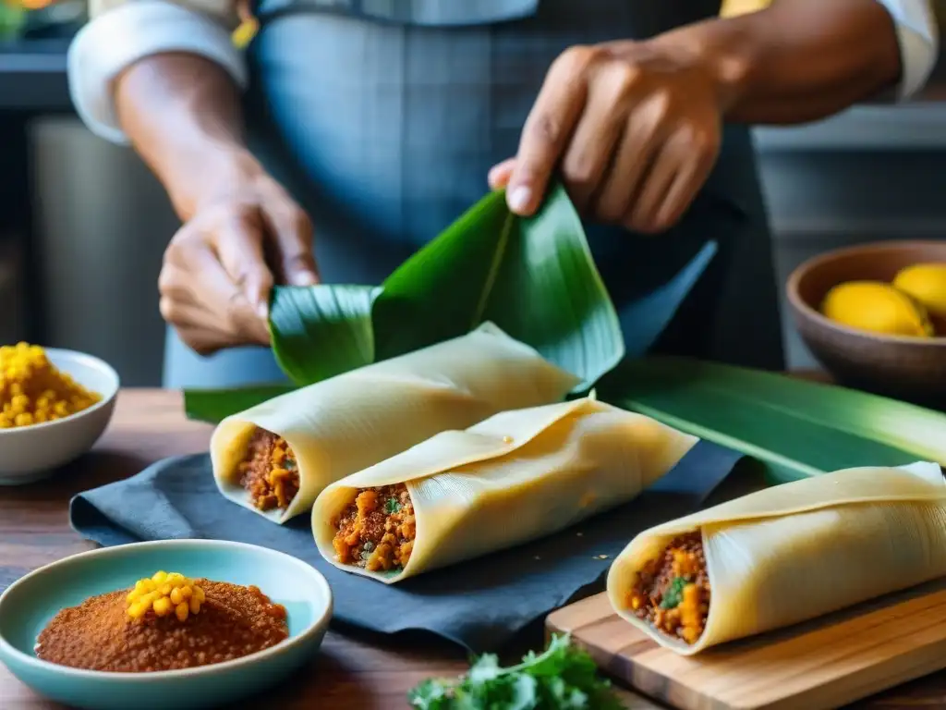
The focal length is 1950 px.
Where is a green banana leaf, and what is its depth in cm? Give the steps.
Location: (454, 302)
Edge pixels: (185, 393), (597, 272)
Apparent size = √((597 - 185)² + (393 - 272)²) = 429 px
Actual size ≈ 21.4 cm
Distance from the camera = focal length · actual size / apparent size = 1950 · 21.4 / 429 = 97.3 cm
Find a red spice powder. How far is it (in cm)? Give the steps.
Location: (163, 634)
Edge pixels: (38, 643), (284, 621)
Apparent size = √((284 - 38)² + (643 - 621)²) = 247 px
Actual size ≈ 8.9 cm
Distance from the camera = focal length · actual size / apparent size = 1950 · 8.9 / 247 = 70.3 cm
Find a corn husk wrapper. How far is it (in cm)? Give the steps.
Location: (511, 480)
Edge pixels: (312, 531), (696, 437)
Apparent size = √((696 - 312)² + (531 - 437)²) = 395 px
Actual size ≈ 16.7 cm
Distance from the camera = focal length · actual size / apparent size = 1950 · 16.7 / 395 = 82.4 cm
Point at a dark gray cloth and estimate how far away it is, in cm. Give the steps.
Location: (424, 597)
Edge pixels: (74, 526), (694, 508)
Apparent size = √((694 - 74)² + (526 - 508)²) = 620 px
Actual size ≈ 26.1 cm
Distance from the camera = focal length · actual size / apparent size = 1950 · 26.1 / 620 = 82.1 cm
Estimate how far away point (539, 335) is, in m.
0.99
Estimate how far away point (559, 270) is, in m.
0.97
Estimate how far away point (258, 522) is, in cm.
84.7
